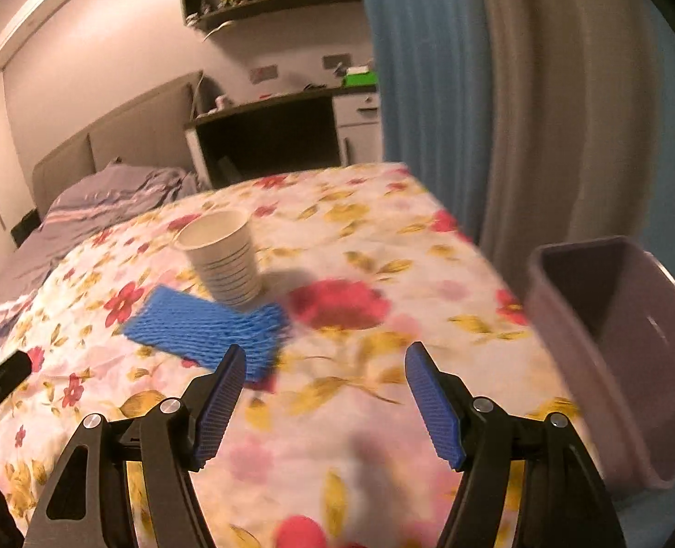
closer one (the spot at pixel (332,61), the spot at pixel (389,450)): the spot at pixel (389,450)
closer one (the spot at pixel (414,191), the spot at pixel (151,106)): the spot at pixel (414,191)
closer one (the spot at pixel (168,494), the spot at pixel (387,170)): the spot at pixel (168,494)
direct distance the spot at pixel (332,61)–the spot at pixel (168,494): 1975 mm
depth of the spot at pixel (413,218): 358 mm
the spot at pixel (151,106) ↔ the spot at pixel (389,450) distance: 1953 mm
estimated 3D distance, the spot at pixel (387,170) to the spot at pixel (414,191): 114 mm
